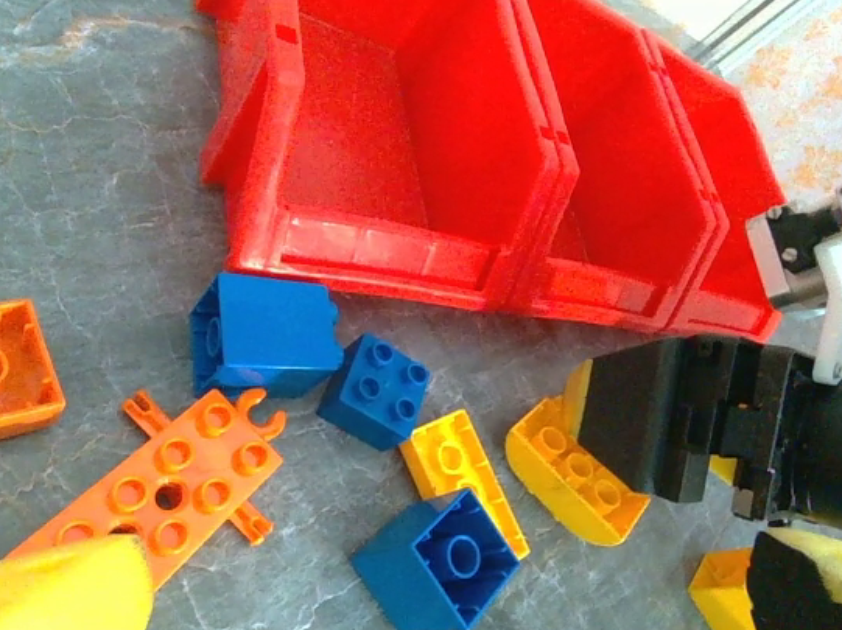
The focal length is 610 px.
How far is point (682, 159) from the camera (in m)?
0.327
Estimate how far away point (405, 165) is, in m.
0.309
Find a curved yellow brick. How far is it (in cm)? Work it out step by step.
Pixel: (570, 461)
Endpoints: (524, 418), (627, 539)
Span in pixels = √((627 − 524)² + (539 − 418)²) = 159 px
Physical span ≈ 6.5 cm
Distance from the camera = focal length × physical span / span in pixels = 610 × 6.5 / 159 = 24.9 cm
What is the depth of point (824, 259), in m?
0.223
